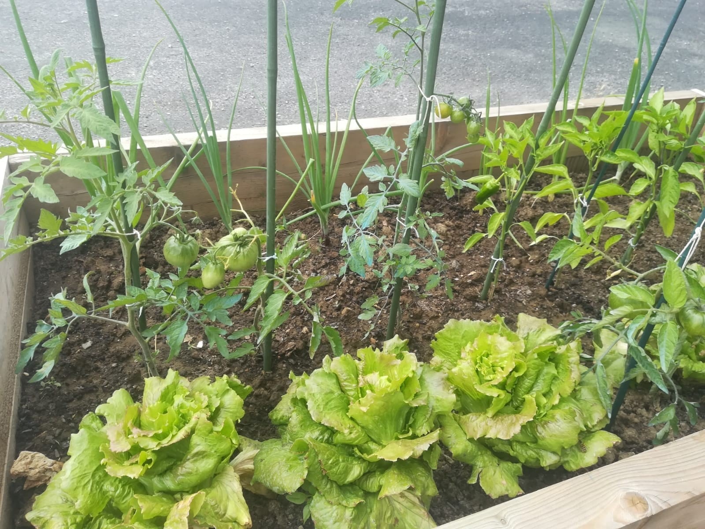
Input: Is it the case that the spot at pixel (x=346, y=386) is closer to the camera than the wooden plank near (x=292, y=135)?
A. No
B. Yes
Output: B. Yes
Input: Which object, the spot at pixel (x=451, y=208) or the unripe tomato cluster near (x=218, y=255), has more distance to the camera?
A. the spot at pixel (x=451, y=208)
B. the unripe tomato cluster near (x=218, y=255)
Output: A. the spot at pixel (x=451, y=208)
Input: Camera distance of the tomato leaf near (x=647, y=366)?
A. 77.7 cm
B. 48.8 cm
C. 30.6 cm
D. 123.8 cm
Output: A. 77.7 cm
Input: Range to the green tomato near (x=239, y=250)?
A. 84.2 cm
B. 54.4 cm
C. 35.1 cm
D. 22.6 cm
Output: A. 84.2 cm
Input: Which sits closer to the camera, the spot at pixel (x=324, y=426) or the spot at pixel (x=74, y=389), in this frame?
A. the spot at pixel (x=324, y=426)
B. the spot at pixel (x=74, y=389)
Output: A. the spot at pixel (x=324, y=426)
